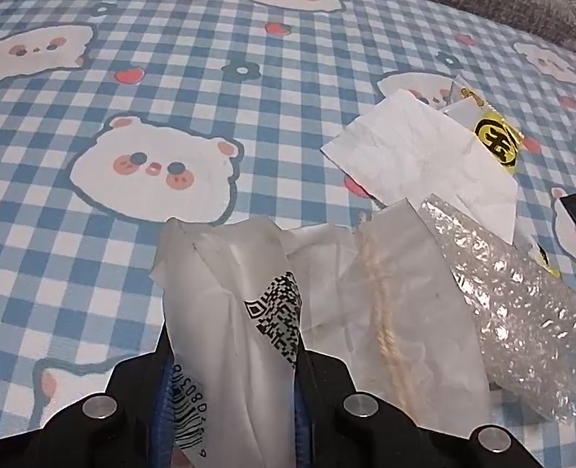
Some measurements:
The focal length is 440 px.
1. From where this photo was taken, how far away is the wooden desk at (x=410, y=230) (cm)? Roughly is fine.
Not visible
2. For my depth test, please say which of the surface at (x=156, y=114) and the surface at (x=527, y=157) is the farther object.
The surface at (x=527, y=157)
